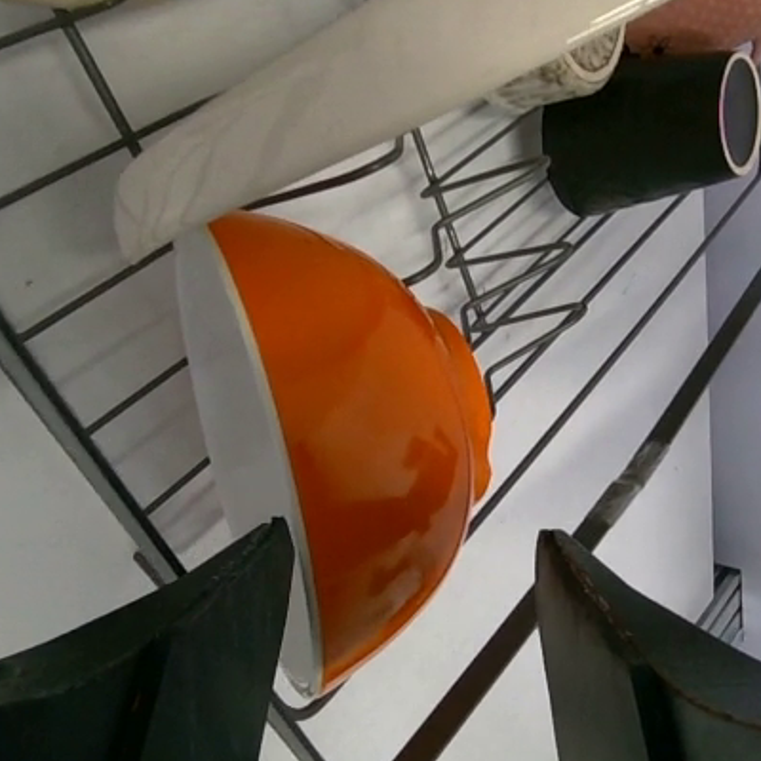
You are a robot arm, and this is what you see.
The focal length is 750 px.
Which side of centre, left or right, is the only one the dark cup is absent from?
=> left
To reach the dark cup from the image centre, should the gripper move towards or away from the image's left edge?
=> away from
